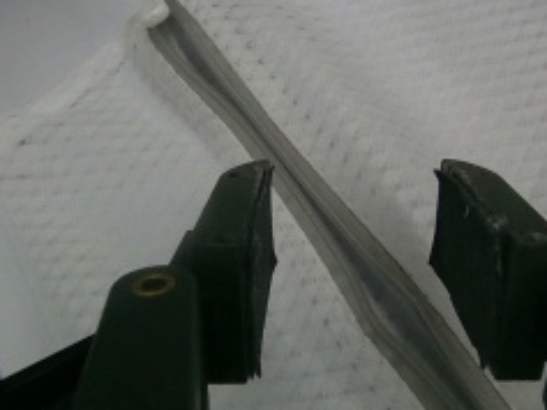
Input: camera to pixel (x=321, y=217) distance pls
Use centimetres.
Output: Somewhere near 15.3 centimetres.
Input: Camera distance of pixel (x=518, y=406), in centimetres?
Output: Around 12.3 centimetres.
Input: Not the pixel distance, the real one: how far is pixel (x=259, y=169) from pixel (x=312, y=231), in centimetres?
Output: It comes to 5.7 centimetres.
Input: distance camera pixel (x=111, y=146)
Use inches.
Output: Close to 7.2 inches.
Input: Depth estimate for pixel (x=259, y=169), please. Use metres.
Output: I'd estimate 0.100 metres.
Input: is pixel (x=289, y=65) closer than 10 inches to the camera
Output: Yes
